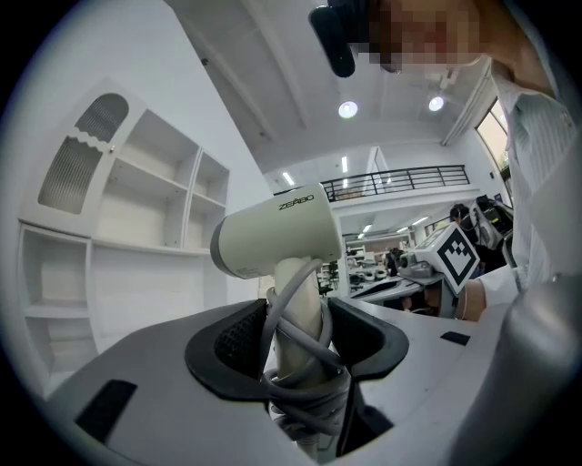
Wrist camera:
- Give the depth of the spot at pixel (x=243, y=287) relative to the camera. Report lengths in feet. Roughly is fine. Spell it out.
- Four feet.
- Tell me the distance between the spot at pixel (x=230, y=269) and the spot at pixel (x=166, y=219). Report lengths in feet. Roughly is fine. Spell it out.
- Three feet.
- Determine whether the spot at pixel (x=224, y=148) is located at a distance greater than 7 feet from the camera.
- No.
